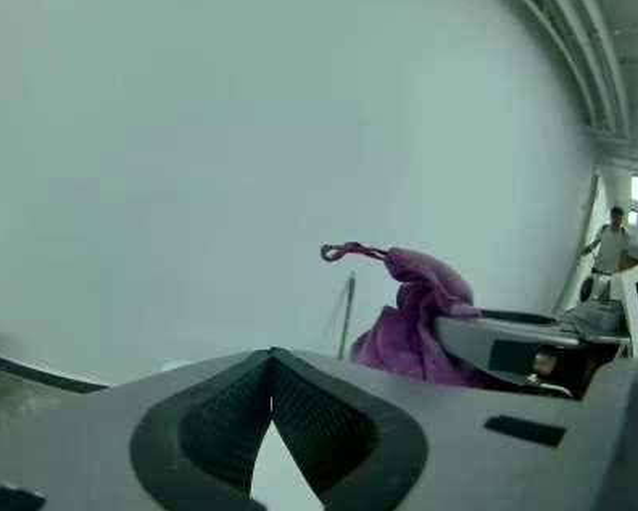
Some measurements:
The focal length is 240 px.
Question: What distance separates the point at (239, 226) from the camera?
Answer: about 0.767 metres

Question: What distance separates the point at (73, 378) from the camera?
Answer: about 0.691 metres

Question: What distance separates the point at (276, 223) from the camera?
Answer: about 0.815 metres

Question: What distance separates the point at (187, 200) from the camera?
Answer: about 0.666 metres

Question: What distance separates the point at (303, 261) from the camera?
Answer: about 0.916 metres

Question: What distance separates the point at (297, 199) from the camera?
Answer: about 0.812 metres

